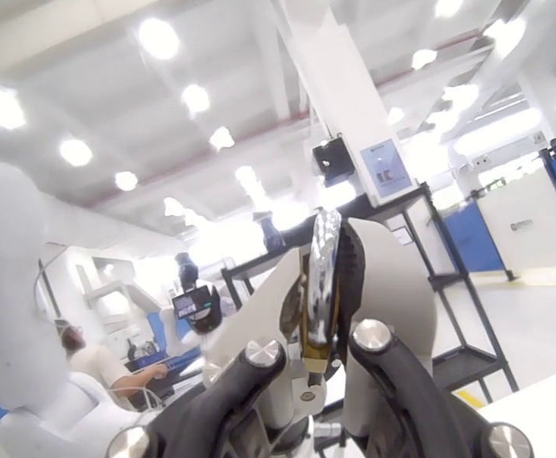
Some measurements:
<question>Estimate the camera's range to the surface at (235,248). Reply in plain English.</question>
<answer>I'd estimate 6.61 m.</answer>
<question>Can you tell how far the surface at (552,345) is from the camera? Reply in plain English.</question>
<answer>Close to 2.09 m.</answer>
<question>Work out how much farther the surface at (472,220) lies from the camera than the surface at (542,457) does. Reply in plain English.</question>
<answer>It's 4.14 m farther away.</answer>
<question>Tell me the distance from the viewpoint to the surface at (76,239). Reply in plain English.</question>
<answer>Maybe 6.26 m.</answer>
